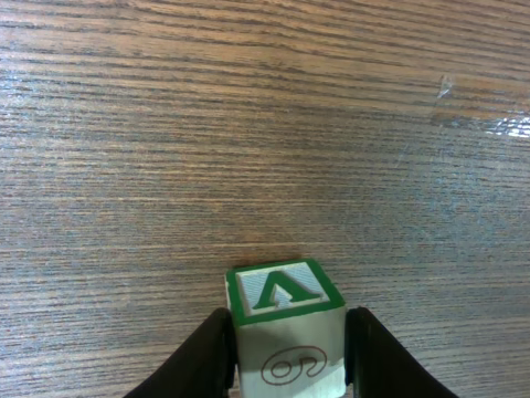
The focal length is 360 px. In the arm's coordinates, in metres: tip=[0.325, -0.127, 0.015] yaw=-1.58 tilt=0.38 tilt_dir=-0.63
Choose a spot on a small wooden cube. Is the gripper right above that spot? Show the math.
Small wooden cube: pixel (283, 297)
Spot straight below the gripper: (290, 326)
Offset right in the image ≈ -0.001 m
Offset up in the image ≈ 0.006 m
Image right, in the arm's axes = (cos(yaw), sin(yaw)) = (cos(-1.58), sin(-1.58)) = (-0.009, -1.000)
Image up, in the arm's axes = (-sin(yaw), cos(yaw)) = (1.000, -0.009)
Move = offset right * image right + offset up * image up = -0.001 * (-0.009, -1.000) + 0.006 * (1.000, -0.009) = (0.006, 0.001) m
Goal = tip + move = (0.325, -0.127) + (0.006, 0.001) = (0.331, -0.126) m
Distance to move = sqrt(0.006^2 + 0.001^2) = 0.006 m
Lined up (within 0.02 m)? 0.006 < 0.02, so yes
